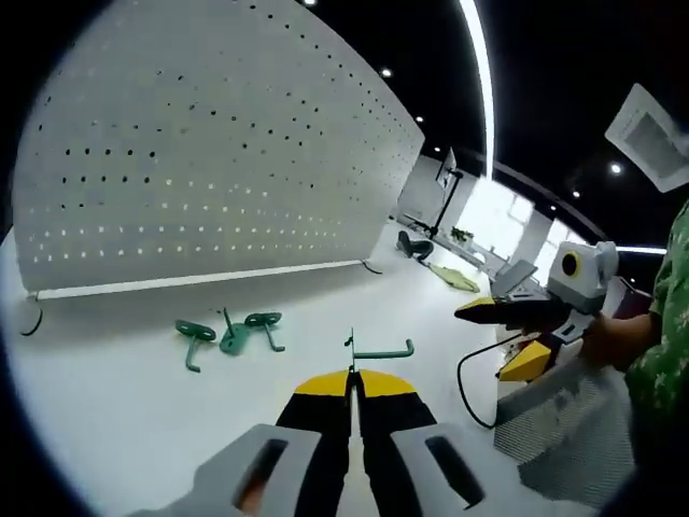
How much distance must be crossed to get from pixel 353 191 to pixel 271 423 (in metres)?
0.381

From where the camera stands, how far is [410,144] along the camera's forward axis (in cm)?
46.4

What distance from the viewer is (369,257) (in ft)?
2.169

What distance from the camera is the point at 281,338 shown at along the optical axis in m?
0.240

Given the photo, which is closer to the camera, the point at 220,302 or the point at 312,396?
the point at 312,396

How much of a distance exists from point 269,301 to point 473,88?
143.51 inches

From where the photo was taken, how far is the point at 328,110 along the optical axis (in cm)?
26.2

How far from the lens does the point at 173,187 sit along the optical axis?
0.560 feet

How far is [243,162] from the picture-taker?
221 millimetres

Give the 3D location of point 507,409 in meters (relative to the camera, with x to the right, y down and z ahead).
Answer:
(0.241, 0.224, 0.231)

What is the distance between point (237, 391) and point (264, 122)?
0.903 ft

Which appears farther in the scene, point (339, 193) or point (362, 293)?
point (362, 293)

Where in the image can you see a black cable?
[461, 378]

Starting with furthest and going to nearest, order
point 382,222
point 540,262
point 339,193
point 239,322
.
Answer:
point 540,262 > point 382,222 > point 339,193 > point 239,322

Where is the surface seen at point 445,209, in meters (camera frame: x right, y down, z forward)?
(0.920, -0.527, 2.040)

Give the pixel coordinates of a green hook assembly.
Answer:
(379, 354)

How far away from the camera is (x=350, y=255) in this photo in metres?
0.530

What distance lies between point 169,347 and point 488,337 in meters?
0.629

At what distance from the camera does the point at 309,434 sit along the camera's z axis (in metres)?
0.051
